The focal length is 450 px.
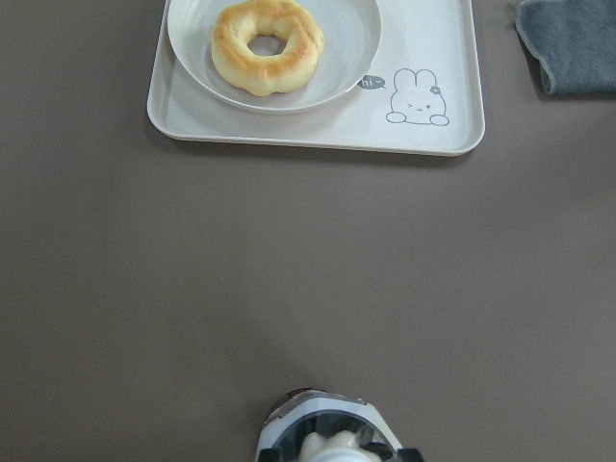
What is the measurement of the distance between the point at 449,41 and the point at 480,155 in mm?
129

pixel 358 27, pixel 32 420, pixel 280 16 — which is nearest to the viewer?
pixel 32 420

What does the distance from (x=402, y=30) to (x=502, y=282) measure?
0.268 m

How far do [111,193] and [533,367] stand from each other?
37.2 cm

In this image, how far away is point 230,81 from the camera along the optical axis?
399 millimetres

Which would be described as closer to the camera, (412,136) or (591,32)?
(412,136)

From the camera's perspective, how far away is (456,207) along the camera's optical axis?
39.4 centimetres

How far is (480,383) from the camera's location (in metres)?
0.346

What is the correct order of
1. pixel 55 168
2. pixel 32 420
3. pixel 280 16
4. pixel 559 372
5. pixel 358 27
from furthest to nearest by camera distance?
pixel 358 27
pixel 280 16
pixel 55 168
pixel 559 372
pixel 32 420

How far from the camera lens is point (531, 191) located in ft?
1.324

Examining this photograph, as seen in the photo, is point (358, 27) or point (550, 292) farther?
point (358, 27)

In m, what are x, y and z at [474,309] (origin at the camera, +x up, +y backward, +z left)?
(-0.062, -0.364, -0.135)

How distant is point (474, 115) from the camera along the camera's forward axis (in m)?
0.421

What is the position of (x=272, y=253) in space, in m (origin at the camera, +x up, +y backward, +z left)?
(-0.017, -0.370, 0.029)

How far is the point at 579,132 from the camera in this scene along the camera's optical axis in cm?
42.8

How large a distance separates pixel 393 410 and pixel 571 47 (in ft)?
1.295

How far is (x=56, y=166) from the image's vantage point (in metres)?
0.383

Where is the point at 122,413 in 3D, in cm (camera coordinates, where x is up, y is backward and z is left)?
(-13.0, -32.4, 13.4)

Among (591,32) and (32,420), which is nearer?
(32,420)

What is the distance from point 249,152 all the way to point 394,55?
0.581ft

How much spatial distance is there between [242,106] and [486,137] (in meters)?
0.227

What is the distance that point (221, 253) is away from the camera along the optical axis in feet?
1.204

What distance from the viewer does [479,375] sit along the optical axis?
1.140 feet
